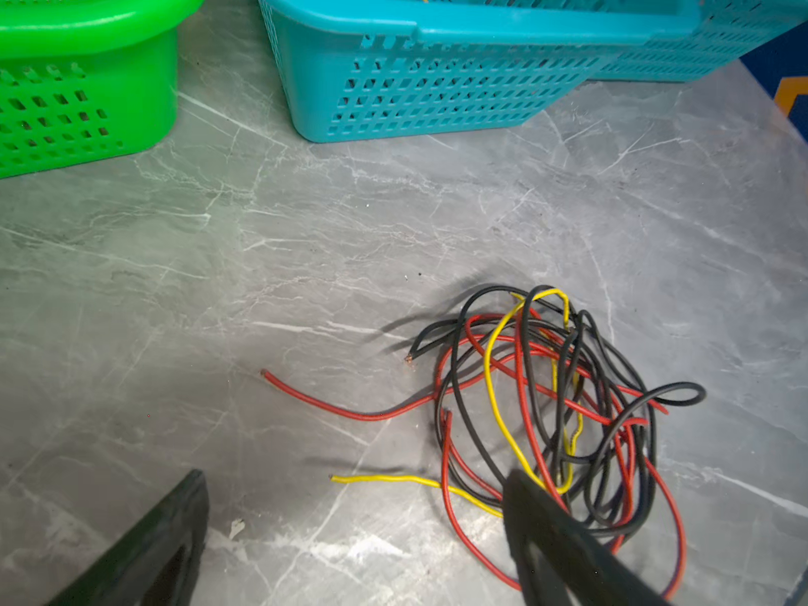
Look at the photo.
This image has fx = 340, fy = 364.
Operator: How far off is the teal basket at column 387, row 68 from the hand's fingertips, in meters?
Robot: Approx. 0.172 m.
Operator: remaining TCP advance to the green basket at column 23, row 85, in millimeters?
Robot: Approx. 84 mm.
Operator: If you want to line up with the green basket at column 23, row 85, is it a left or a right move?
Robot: Left.
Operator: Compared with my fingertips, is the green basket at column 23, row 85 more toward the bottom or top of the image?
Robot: Top.
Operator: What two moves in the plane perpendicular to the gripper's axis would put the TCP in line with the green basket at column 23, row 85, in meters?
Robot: Left: 0.125 m, up: 0.097 m.
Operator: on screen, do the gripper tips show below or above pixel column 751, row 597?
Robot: Above.
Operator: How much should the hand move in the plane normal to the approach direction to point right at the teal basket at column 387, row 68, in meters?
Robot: Right: 0.014 m, up: 0.107 m.
